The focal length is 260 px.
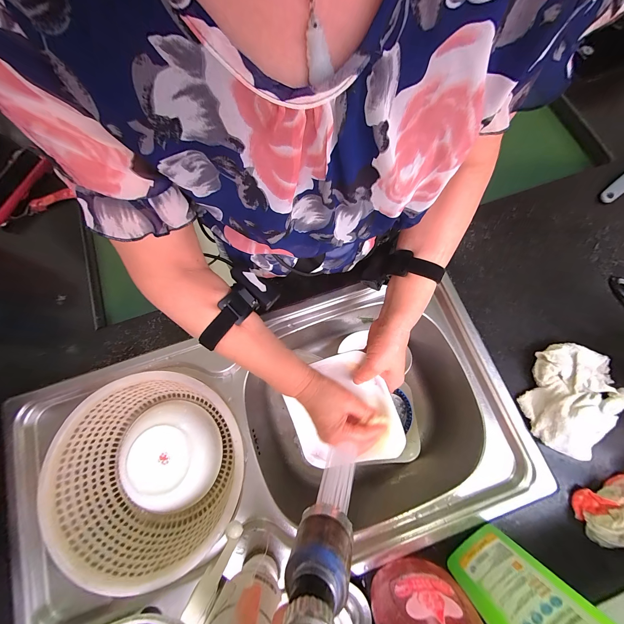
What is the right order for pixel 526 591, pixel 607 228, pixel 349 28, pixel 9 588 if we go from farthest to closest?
pixel 607 228 > pixel 9 588 > pixel 526 591 > pixel 349 28

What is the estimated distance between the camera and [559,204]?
493 mm

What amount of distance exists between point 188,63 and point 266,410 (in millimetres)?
527

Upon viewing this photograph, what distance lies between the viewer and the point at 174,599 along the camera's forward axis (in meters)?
0.351

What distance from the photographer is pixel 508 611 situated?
256 millimetres

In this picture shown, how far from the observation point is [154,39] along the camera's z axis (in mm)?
135

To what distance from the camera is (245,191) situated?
20.6 centimetres

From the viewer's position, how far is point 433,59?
0.531ft

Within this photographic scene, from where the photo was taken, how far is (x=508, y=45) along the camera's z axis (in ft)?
0.548

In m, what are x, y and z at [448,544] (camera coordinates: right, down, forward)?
(0.187, 0.318, 0.360)

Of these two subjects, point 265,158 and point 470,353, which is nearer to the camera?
point 265,158

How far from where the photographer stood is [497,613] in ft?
0.858

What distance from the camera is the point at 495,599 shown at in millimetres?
271

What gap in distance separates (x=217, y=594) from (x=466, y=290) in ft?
1.706

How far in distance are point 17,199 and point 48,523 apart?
537 millimetres

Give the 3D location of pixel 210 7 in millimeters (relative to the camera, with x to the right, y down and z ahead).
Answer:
(-52, -156, 135)

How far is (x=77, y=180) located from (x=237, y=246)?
6.29 inches

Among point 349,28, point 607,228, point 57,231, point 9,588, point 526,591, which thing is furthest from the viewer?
point 57,231

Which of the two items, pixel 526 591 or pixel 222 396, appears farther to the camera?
pixel 222 396

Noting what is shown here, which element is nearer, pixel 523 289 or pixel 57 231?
pixel 523 289

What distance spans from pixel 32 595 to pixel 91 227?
1.670 ft

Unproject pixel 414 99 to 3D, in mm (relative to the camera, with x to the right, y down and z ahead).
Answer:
(70, -145, 180)

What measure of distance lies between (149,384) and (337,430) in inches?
12.88
